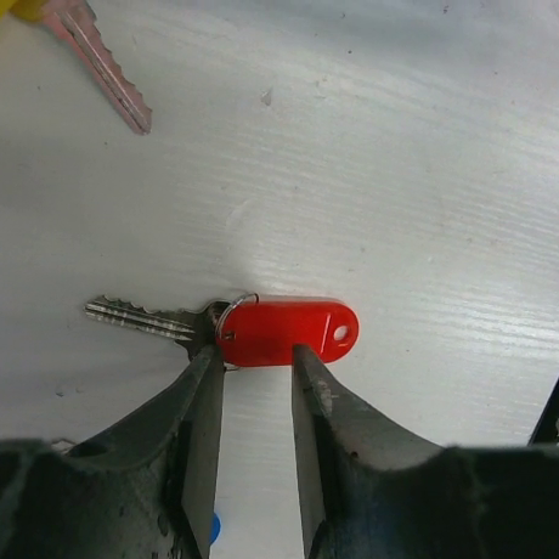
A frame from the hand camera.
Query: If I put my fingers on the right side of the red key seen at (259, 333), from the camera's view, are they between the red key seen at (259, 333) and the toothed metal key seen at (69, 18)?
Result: no
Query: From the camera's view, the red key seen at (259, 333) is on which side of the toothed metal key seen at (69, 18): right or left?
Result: right
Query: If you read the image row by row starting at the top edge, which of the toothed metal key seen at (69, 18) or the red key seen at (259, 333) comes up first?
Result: the toothed metal key
